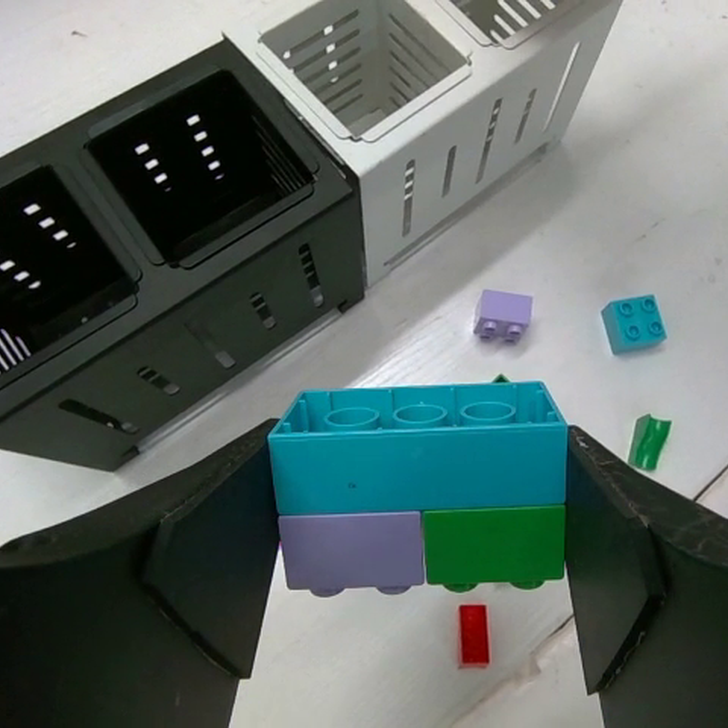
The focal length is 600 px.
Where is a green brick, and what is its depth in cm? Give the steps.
Pixel: (487, 545)
Edges: (424, 551), (564, 545)
Size in pixels = sqrt((564 - 424)**2 + (551 - 545)**2) = 140 px
Real size ~ 3.1 cm
Distance from the camera = focal length * real size / size in pixels = 600 * 3.1 / 140 = 13.3 cm
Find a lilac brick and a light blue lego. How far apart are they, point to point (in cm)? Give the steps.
Lilac brick: at (355, 549), depth ~ 13.3 cm
Light blue lego: at (463, 446), depth ~ 12.6 cm
Difference across the image ~ 3.4 cm
Depth difference = 13.3 - 12.6 = 0.7 cm
Straight-line distance = sqrt(difference across the image**2 + depth difference**2) = sqrt(3.4**2 + 0.7**2) = 3.5 cm
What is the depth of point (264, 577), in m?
0.13
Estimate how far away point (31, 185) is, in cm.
26.7
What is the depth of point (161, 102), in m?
0.28
